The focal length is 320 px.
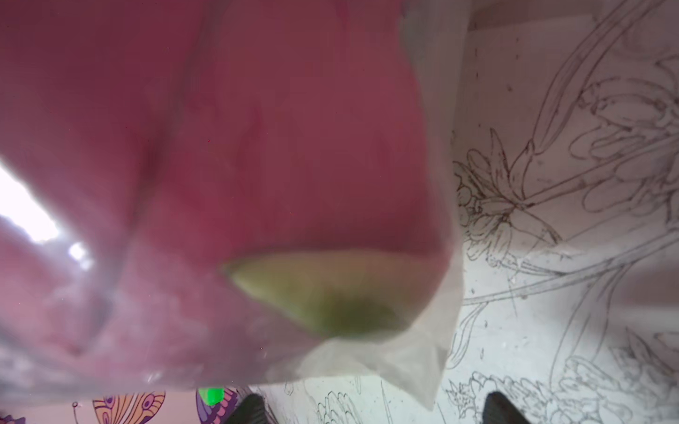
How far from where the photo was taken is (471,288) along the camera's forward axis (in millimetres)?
136

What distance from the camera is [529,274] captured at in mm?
112

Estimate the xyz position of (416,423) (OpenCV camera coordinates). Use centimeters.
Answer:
(4.8, 12.1, 18.2)

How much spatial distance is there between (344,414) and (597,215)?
251 millimetres

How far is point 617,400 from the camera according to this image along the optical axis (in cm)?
9.0

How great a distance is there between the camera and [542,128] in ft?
0.34

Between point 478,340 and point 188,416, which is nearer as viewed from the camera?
point 478,340

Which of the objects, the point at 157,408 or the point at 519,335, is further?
the point at 157,408

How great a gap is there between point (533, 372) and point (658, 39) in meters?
0.11

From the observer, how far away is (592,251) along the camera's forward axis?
93mm

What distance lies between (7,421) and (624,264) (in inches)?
34.26

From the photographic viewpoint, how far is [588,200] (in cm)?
9.3

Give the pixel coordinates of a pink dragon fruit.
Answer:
[222, 127]

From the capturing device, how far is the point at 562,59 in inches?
3.79

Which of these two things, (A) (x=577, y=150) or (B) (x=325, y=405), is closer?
(A) (x=577, y=150)

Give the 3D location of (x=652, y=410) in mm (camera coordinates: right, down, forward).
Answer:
(95, 56, 82)

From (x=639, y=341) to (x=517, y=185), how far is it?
59 mm

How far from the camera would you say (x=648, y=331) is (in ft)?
0.27
